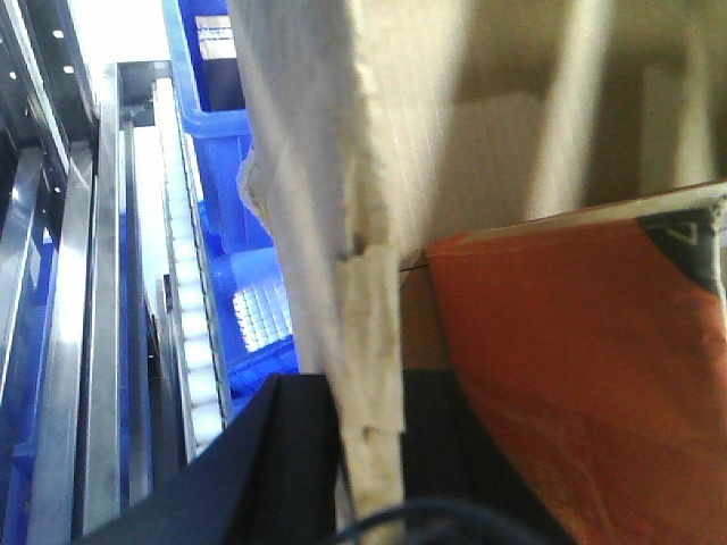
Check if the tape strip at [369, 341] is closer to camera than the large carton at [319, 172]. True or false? True.
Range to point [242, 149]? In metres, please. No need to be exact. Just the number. 0.53
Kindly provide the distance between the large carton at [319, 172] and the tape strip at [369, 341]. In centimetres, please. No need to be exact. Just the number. 4
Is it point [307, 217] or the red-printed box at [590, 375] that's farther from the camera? red-printed box at [590, 375]
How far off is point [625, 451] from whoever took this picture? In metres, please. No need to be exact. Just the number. 0.15
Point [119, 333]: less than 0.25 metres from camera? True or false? False.
